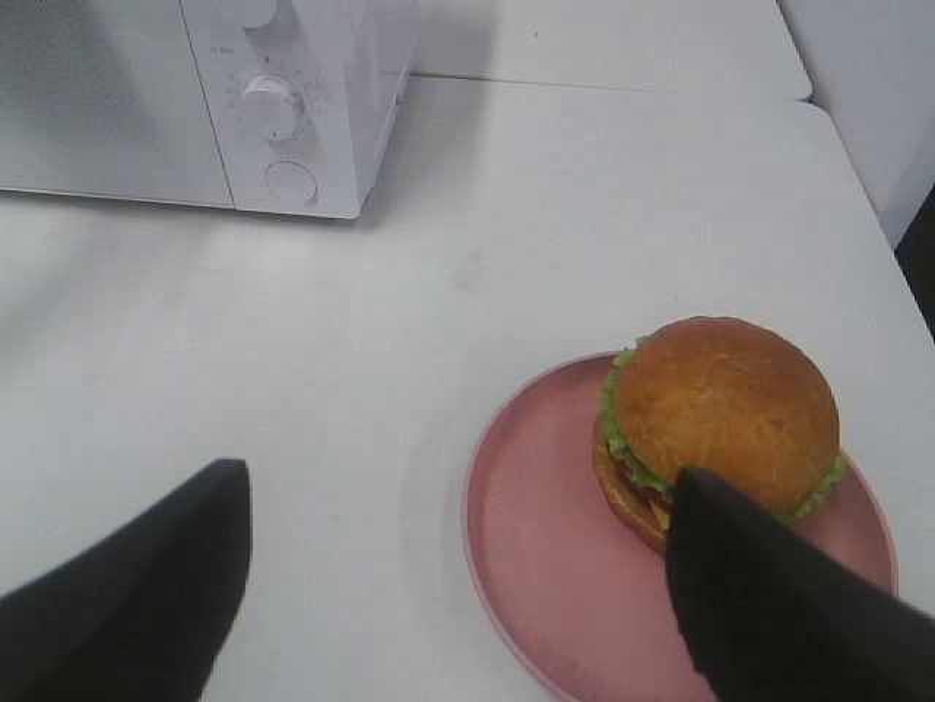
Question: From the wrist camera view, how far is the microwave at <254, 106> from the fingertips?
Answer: around 395 mm

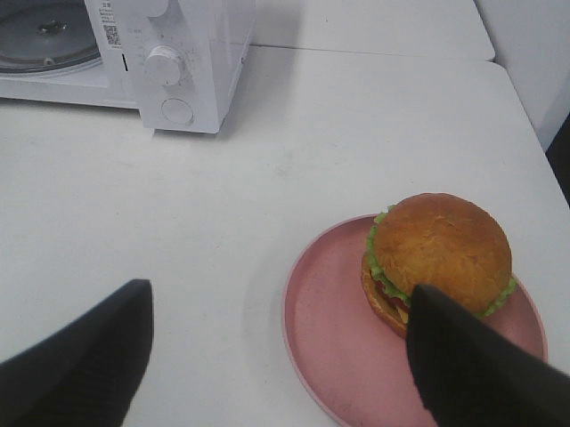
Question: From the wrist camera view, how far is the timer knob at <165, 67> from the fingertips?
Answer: around 392 mm

